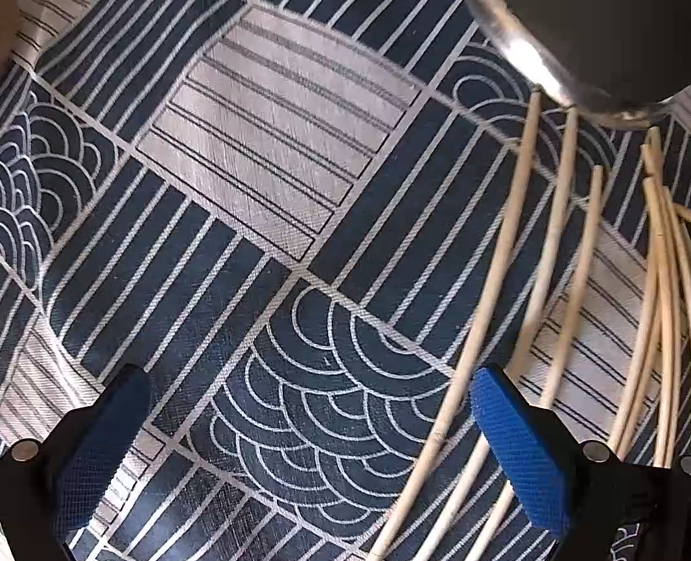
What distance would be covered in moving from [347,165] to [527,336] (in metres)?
0.072

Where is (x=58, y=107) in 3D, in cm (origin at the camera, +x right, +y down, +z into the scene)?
(-10.0, -6.0, 10.3)

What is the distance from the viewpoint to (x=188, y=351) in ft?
0.348

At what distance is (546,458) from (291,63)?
12.2 cm

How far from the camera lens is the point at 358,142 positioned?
0.347 ft

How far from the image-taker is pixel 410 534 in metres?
0.109

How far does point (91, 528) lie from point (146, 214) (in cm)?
12.1

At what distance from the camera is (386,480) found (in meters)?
0.108

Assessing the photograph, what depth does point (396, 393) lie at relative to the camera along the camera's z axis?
10.8 cm

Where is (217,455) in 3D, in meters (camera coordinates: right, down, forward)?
(-0.037, 0.053, 0.107)

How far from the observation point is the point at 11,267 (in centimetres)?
10.4

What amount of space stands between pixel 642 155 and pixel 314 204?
116mm

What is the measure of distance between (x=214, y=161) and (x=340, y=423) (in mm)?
83

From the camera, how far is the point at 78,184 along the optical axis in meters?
0.104

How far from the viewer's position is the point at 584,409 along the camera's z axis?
109 mm

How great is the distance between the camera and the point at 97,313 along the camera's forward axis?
10.5 centimetres

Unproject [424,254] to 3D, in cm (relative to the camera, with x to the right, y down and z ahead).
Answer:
(2.2, -0.7, 10.7)

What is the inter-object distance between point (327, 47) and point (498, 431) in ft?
0.387
